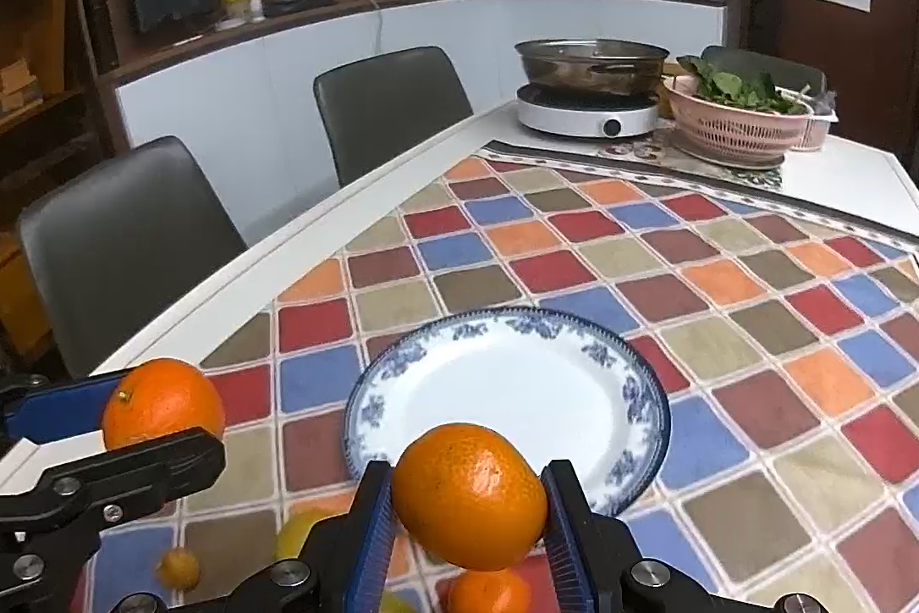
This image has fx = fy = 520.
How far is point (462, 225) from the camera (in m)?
0.583
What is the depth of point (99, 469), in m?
0.098
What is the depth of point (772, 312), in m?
0.420
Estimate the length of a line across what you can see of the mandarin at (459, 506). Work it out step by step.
Physical size ≈ 2.9 cm
Opposite edges: (421, 545), (516, 450)
Apparent size = sqrt((516 - 421)^2 + (545 - 450)^2) = 134 px
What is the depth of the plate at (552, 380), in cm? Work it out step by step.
Physical size ≈ 22.0 cm
Opposite edges: (358, 380), (670, 425)
Apparent size = sqrt((670 - 358)^2 + (425 - 380)^2) = 315 px
Depth = focal length * physical size / apparent size = 520 * 22.0 / 315 = 36.3 cm
